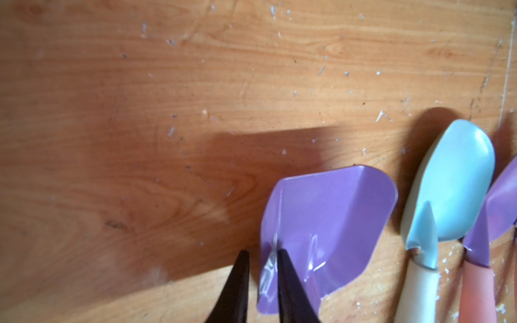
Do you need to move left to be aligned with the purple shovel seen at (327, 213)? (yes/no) no
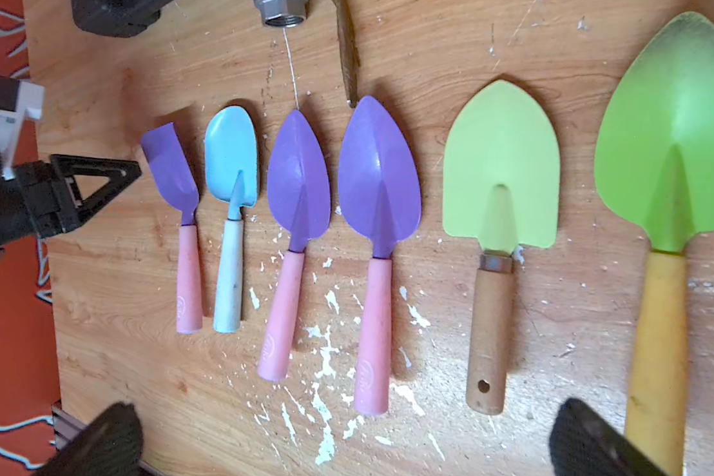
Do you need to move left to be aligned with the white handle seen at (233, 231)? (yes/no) yes
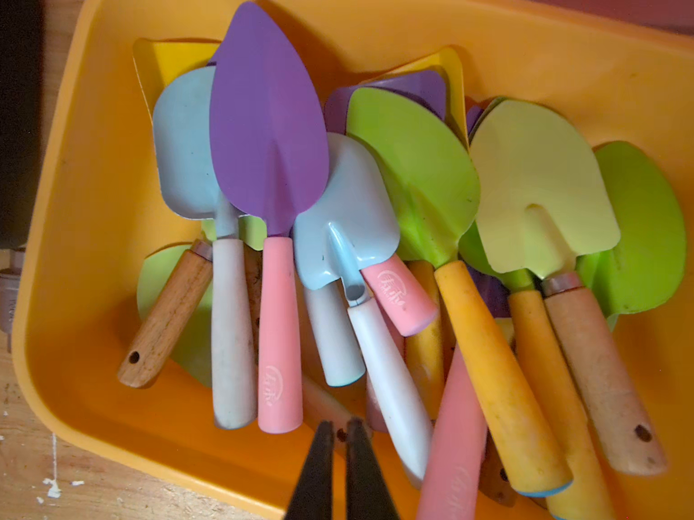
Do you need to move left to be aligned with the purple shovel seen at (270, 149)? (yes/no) yes
